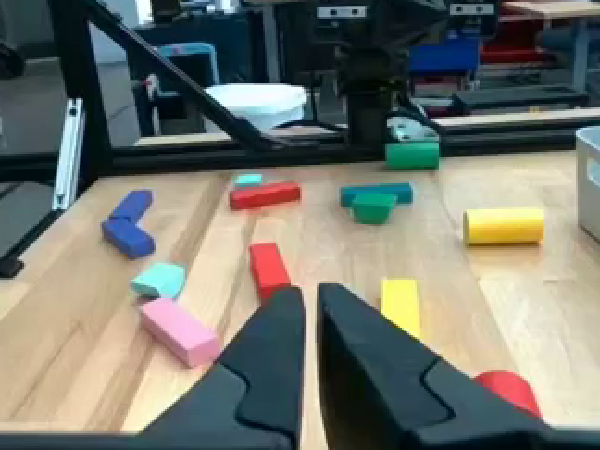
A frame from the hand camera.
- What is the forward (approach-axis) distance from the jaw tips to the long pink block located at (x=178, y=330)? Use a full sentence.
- Depth-wise, along the approach, the long pink block located at (x=178, y=330) lies in front of the fingers by 26 cm.
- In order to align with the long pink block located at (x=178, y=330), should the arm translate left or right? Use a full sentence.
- From the hand's current position, the long pink block located at (x=178, y=330) is to the left.
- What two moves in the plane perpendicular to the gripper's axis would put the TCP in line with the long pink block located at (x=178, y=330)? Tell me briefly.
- Move 6 cm to the left and 17 cm down.
